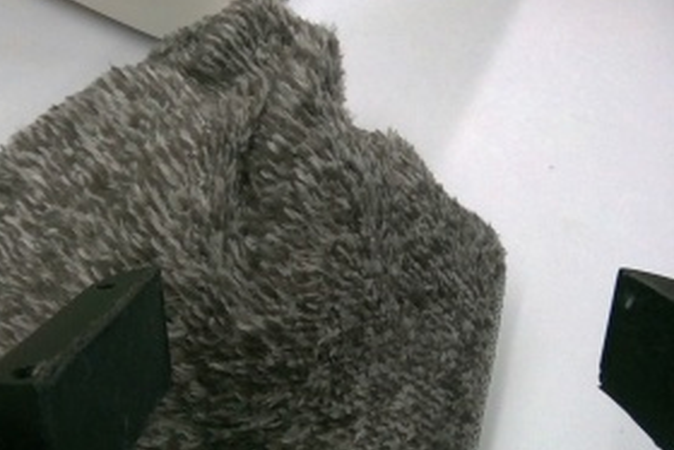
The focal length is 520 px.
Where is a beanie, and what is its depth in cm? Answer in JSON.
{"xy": [251, 318], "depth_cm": 10.6}
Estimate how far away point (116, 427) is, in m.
0.071
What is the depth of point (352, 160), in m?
0.112
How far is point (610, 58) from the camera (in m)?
0.242
